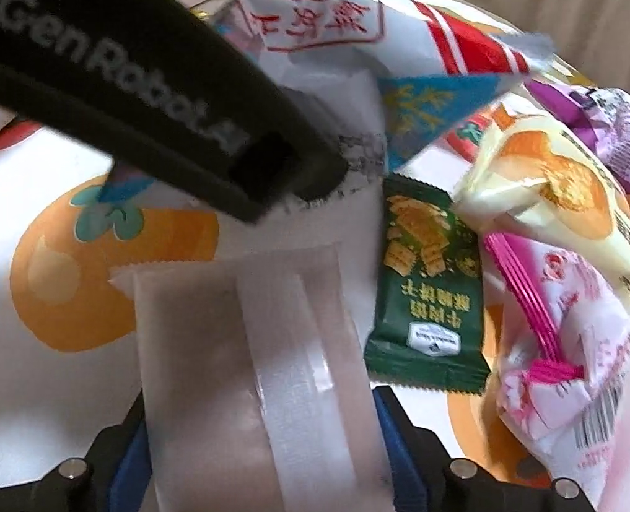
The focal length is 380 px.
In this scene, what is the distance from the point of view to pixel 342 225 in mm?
164

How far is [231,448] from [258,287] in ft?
0.14

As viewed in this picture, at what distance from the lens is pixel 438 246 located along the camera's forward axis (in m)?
0.16

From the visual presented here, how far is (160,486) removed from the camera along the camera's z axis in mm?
79

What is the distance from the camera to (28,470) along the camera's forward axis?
0.284 feet

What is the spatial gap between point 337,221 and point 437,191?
0.177 feet

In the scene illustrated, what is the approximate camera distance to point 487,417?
12.7 centimetres

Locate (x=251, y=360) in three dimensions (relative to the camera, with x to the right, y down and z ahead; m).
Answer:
(-0.016, 0.026, 0.092)

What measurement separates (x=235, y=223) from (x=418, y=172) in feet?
0.33

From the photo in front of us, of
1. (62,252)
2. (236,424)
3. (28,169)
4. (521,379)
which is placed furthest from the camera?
(28,169)

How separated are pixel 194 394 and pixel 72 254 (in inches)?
3.73

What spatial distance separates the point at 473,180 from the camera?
144mm

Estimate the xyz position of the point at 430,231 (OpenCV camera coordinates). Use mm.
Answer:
(50, -11, 160)

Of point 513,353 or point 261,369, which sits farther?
point 513,353

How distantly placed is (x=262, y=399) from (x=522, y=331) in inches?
4.23

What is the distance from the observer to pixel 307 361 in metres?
0.09

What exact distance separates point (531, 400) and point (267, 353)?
9.0cm

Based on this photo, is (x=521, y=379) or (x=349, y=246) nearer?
(x=521, y=379)

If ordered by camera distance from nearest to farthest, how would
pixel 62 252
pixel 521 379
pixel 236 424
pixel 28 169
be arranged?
pixel 236 424
pixel 521 379
pixel 62 252
pixel 28 169

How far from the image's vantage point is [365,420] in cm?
9.0

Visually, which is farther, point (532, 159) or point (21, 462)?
point (532, 159)

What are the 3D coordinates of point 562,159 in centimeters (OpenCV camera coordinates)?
(10.8, -4.4, 13.7)

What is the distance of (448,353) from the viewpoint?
0.13 meters
